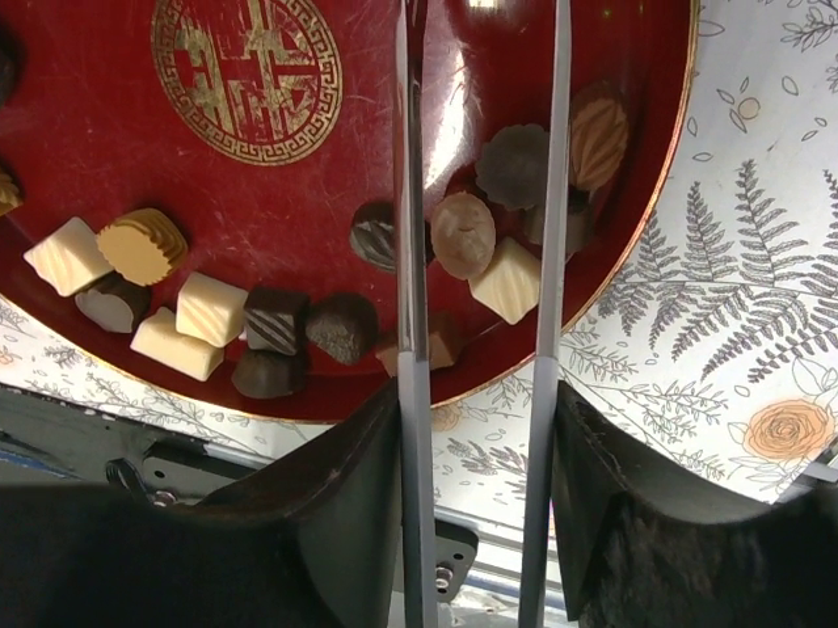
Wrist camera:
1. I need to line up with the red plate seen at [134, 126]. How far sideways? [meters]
left by 0.135
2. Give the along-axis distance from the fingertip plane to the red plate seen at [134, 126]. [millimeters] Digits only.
116
